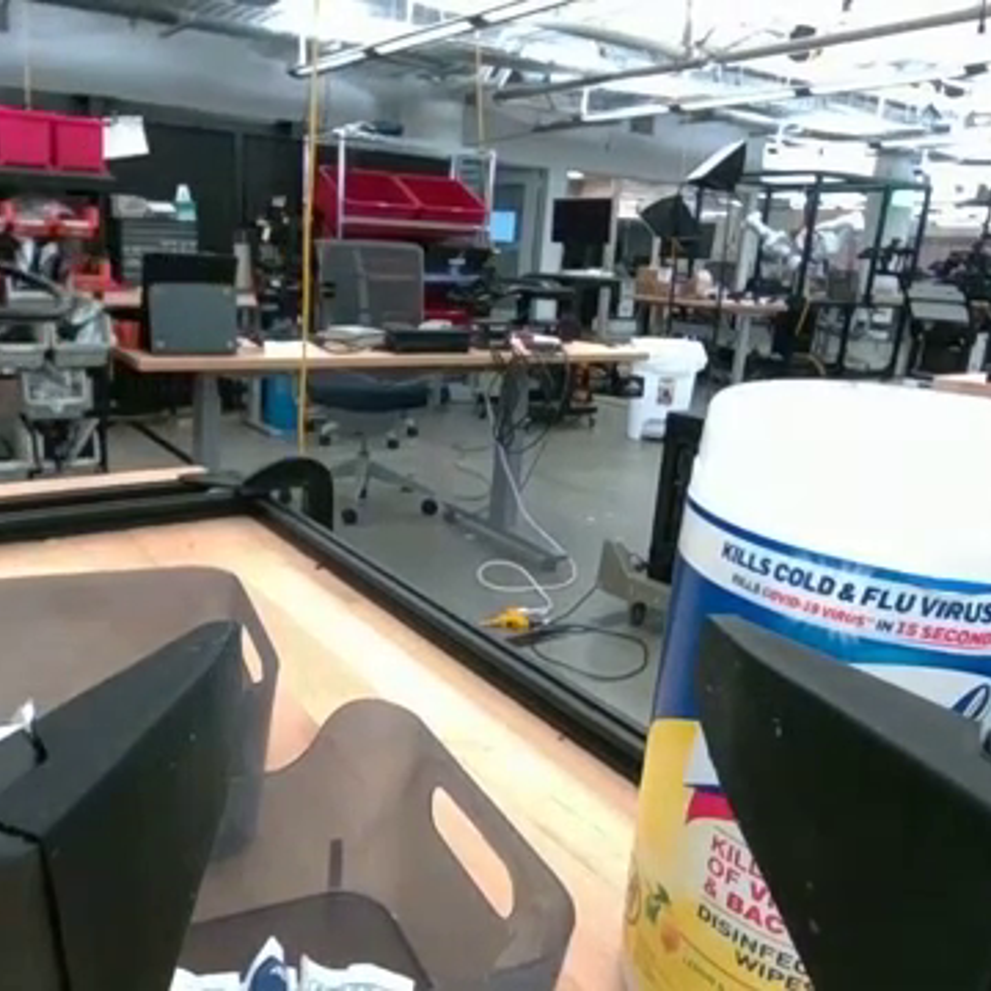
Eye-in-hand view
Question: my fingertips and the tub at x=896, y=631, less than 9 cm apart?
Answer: No

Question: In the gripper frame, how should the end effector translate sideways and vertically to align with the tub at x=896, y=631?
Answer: Right 11.5 cm, down 5.0 cm

